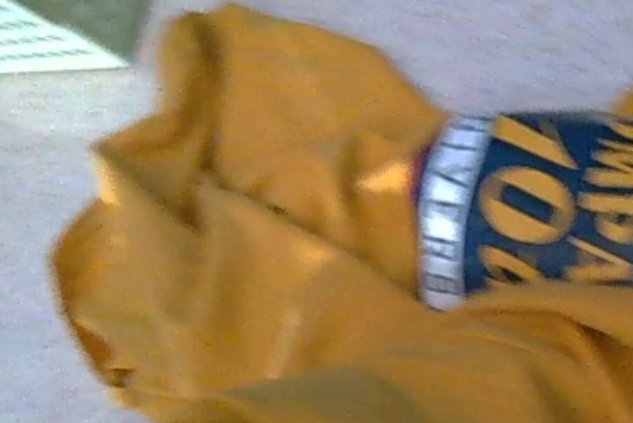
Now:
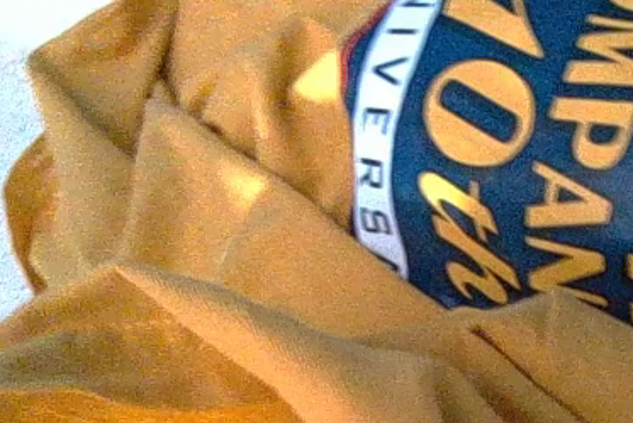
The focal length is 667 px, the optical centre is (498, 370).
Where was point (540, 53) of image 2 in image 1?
[573, 166]
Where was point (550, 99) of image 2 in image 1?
[582, 196]
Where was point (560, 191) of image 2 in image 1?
[593, 257]
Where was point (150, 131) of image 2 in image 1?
[217, 213]
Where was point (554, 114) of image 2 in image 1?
[585, 206]
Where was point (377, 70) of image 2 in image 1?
[443, 175]
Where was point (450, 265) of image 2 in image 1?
hidden
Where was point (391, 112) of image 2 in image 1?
[460, 205]
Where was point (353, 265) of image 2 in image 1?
[418, 315]
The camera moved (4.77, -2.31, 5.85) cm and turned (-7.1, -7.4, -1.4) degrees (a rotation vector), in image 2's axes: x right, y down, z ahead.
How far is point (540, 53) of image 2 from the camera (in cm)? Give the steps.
In image 1: (573, 166)
Lens distortion: small
Corrected for the turn = (573, 166) rotated by (7.1, 7.4, 1.4) degrees = (674, 68)
Parallax in x = 674 - 540 = 134 px
Pixels from centre = 674 - 498 = 176 px
Depth = (focal length * move right - pixels from centre * move ahead) / parallax = (667 * 4.77 - 176 * 5.85) / 134 = (3181.59 - 1029.6) / 134 = 2151.99 / 134 = 16.1 cm
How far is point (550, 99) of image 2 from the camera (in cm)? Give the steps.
In image 1: (582, 196)
Lens distortion: small
Corrected for the turn = (582, 196) rotated by (7.1, 7.4, 1.4) degrees = (683, 102)
Parallax in x = 683 - 550 = 133 px
Pixels from centre = 683 - 498 = 185 px
Depth = (focal length * move right - pixels from centre * move ahead) / parallax = (667 * 4.77 - 185 * 5.85) / 133 = (3181.59 - 1082.25) / 133 = 2099.34 / 133 = 15.8 cm
